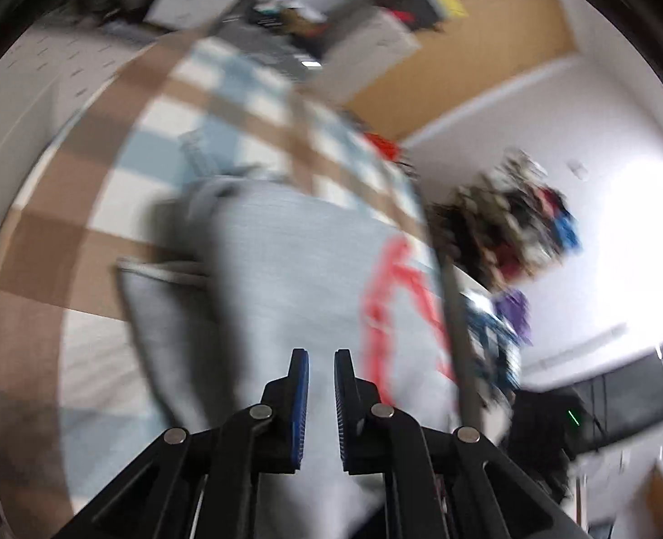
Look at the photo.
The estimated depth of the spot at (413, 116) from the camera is 2.05 metres.
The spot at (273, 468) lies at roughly 0.06 metres from the camera.
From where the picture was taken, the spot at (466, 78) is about 1.64 metres away.
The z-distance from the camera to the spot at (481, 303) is 0.58 metres.
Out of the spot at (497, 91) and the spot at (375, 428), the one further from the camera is the spot at (497, 91).
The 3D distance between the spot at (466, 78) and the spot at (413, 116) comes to 0.60 metres.
